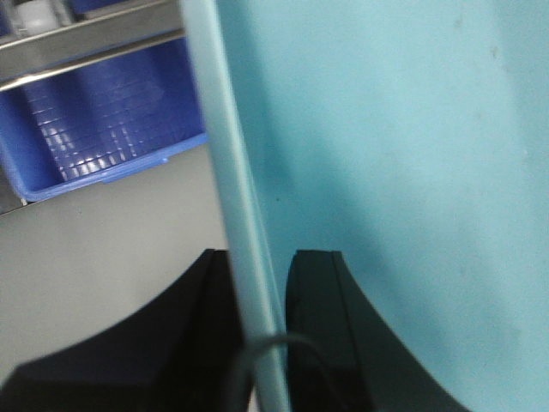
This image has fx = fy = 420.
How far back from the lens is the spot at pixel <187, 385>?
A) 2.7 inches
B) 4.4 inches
A) 2.7 inches
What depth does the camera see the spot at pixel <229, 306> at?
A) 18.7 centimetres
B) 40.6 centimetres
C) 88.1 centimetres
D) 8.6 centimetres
D) 8.6 centimetres
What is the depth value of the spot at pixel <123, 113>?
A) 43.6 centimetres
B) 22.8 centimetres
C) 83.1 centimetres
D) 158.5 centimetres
C) 83.1 centimetres
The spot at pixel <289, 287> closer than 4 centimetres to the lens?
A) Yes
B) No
B) No
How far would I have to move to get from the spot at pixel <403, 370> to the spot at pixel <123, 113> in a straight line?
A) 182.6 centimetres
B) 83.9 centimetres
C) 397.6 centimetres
B) 83.9 centimetres
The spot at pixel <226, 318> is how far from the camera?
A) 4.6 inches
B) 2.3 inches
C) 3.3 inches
C) 3.3 inches
